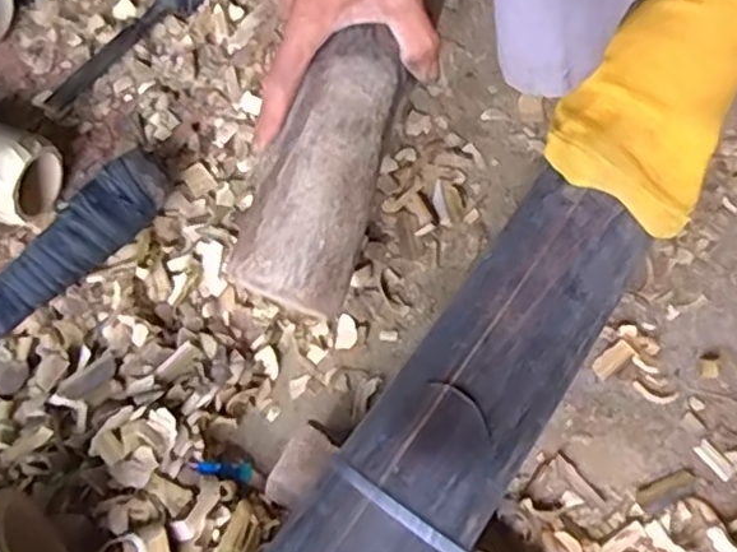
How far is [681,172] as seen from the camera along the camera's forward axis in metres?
0.408

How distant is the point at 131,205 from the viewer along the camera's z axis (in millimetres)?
483

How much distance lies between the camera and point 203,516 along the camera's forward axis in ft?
1.373

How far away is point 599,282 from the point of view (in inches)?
15.88

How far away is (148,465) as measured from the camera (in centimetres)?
43.3

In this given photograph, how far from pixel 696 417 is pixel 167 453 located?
0.311m

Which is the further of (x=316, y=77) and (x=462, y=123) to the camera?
(x=462, y=123)

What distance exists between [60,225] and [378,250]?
19.8 centimetres

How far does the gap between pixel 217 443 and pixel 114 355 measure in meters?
0.081

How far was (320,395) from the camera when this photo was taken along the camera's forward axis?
47.2 centimetres

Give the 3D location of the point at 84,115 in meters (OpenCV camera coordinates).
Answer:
(-0.198, -0.112, 0.542)

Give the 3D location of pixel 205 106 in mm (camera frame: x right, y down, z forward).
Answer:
(-114, -120, 545)

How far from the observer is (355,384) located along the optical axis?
474mm

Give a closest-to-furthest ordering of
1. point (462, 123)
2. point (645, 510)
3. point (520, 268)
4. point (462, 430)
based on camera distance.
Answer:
point (462, 430)
point (520, 268)
point (645, 510)
point (462, 123)

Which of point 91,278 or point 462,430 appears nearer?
point 462,430

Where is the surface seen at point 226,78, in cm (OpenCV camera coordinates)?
(-10.2, -14.1, 55.3)

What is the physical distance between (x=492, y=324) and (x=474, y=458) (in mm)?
67

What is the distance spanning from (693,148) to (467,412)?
0.614 ft

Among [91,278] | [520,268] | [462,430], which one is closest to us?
[462,430]

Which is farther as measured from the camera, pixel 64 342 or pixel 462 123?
pixel 462 123

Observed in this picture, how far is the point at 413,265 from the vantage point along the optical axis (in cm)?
50.3

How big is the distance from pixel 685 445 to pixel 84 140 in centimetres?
43.7

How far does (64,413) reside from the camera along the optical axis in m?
0.449
